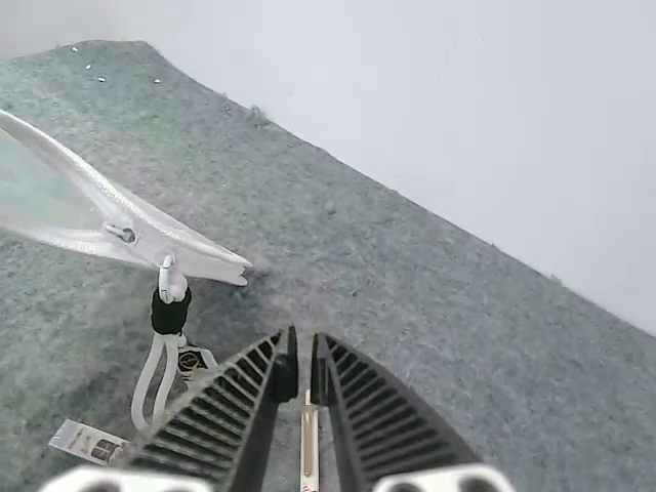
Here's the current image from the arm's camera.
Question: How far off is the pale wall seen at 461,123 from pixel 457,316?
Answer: approx. 20.6 cm

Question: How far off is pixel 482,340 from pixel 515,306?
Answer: approx. 6.8 cm

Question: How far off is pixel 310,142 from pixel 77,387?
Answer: approx. 40.8 cm

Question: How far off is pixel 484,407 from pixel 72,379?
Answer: approx. 29.9 cm

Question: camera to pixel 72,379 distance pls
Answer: approx. 29.9 cm

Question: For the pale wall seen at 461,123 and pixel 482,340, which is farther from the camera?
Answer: the pale wall seen at 461,123

